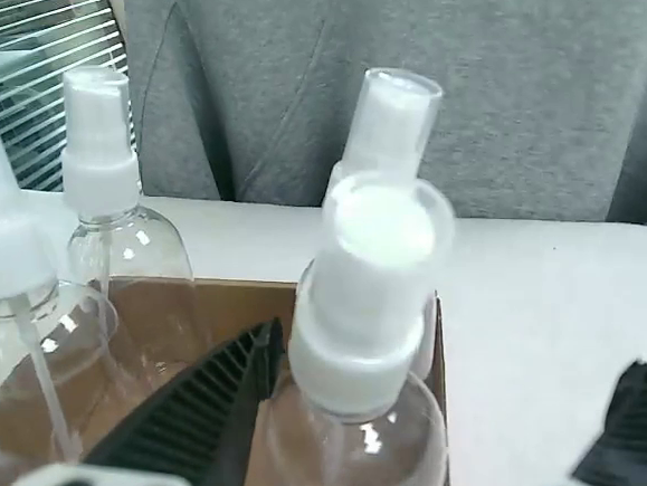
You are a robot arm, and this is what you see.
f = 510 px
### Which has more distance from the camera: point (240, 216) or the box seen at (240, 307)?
point (240, 216)

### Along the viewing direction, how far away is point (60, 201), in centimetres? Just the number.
41.5

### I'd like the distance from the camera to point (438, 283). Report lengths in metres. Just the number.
0.290

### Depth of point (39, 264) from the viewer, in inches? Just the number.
4.9

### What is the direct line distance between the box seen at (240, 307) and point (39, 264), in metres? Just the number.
0.109

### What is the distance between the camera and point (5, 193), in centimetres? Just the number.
11.9

